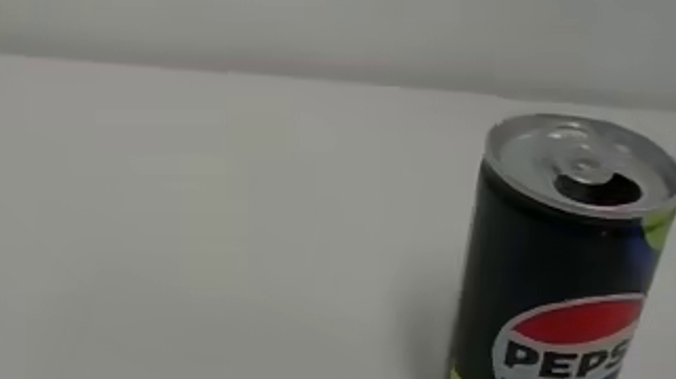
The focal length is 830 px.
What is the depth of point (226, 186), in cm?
37.9
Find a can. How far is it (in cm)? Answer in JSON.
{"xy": [563, 251], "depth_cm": 20.1}
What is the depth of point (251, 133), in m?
0.42
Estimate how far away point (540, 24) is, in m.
0.48
